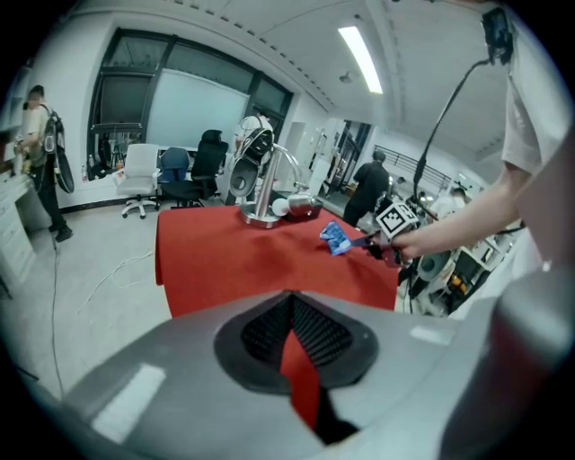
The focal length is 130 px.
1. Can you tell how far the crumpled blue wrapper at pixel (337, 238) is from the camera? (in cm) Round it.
Relative to the camera, the crumpled blue wrapper at pixel (337, 238) sits at a depth of 44 centimeters.
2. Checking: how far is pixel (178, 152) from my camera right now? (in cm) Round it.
From the viewpoint of this photo, pixel (178, 152) is 150 centimeters away.
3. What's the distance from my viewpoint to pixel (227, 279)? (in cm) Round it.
By my estimate, pixel (227, 279) is 22 centimeters from the camera.
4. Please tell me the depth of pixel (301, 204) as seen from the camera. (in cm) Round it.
Seen from the camera, pixel (301, 204) lies at a depth of 32 centimeters.
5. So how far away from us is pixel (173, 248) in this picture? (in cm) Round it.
In camera coordinates, pixel (173, 248) has a depth of 23 centimeters.
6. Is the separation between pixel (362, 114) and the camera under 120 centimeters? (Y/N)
N
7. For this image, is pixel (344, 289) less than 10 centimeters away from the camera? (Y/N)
N
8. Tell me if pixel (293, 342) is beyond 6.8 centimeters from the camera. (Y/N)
Y
